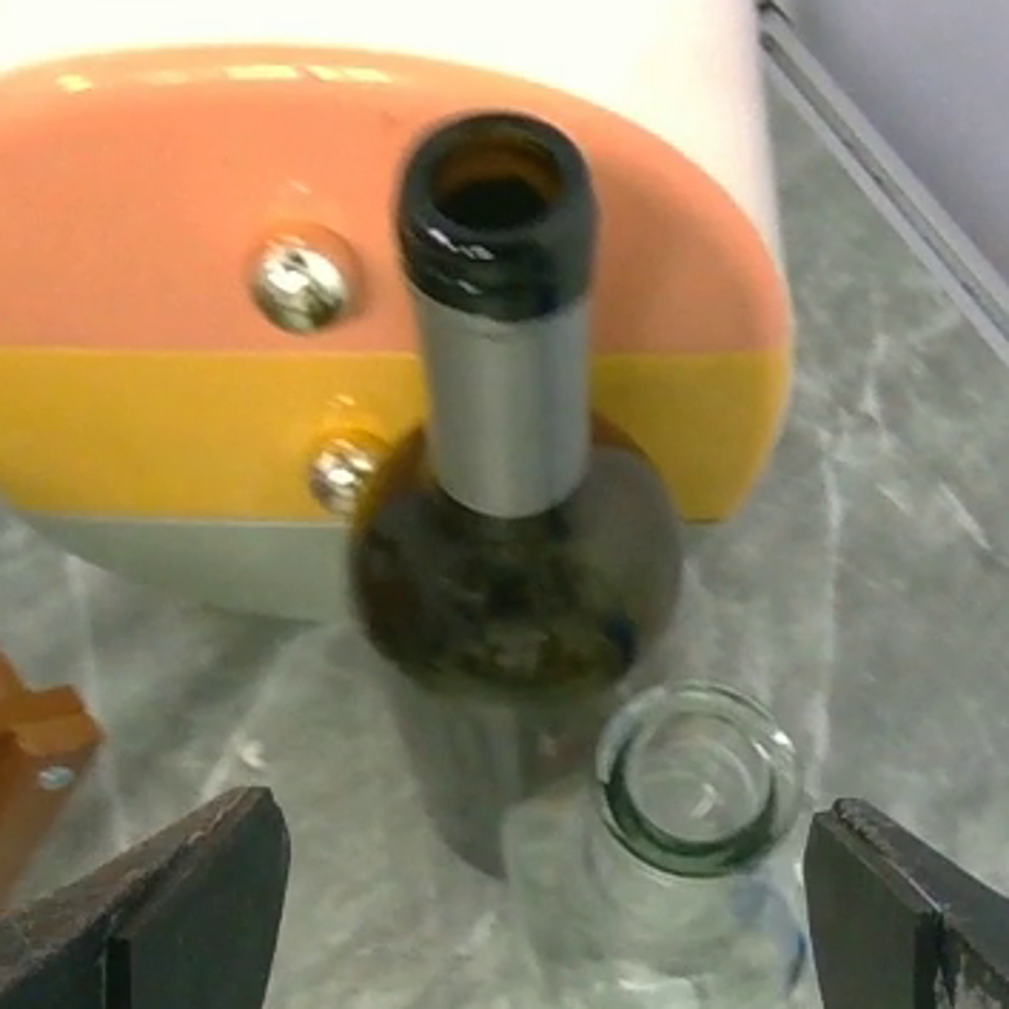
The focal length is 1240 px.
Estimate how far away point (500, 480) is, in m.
0.216
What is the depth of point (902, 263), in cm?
53.0
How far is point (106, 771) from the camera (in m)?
0.437
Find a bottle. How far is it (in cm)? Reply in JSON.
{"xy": [514, 517], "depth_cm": 22.9}
